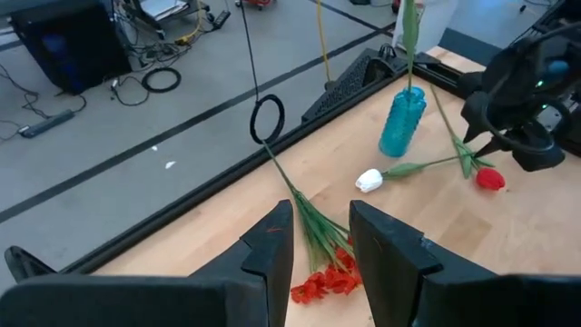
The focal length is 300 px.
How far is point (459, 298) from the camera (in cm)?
4.7
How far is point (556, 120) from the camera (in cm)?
61.9
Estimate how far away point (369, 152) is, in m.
0.58
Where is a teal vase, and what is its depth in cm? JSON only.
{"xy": [408, 105], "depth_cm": 49.9}
